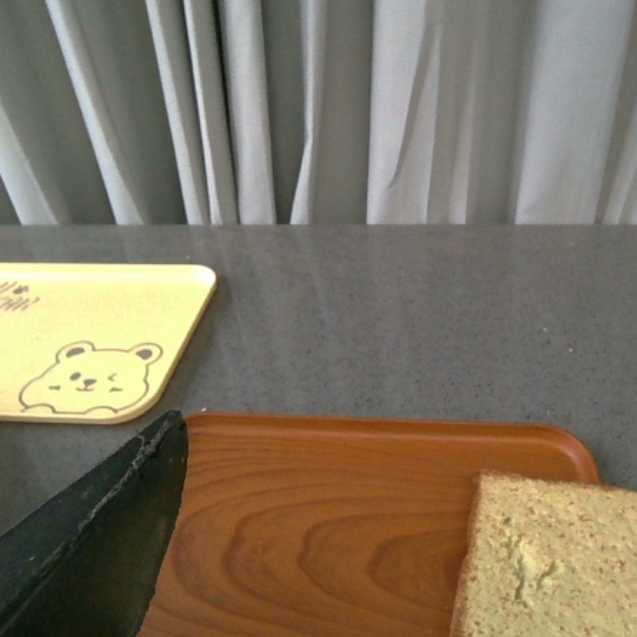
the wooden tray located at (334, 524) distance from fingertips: 11.1 inches
